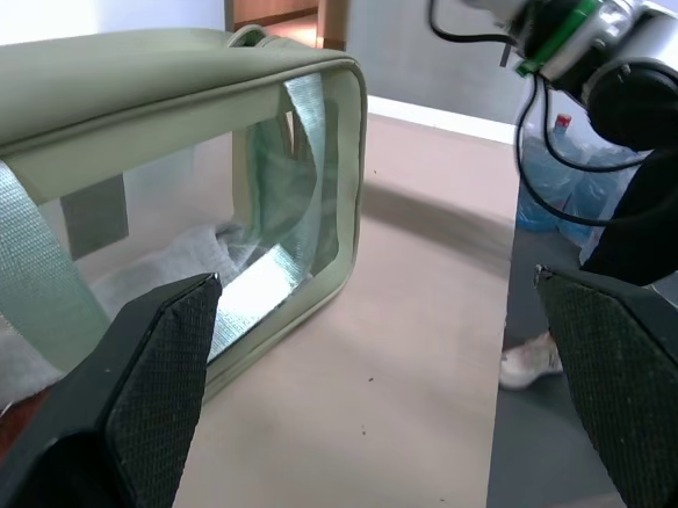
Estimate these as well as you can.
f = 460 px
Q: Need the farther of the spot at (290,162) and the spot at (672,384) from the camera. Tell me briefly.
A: It's the spot at (290,162).
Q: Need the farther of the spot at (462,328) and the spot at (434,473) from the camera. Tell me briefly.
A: It's the spot at (462,328).
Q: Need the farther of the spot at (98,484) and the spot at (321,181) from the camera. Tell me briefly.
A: It's the spot at (321,181).
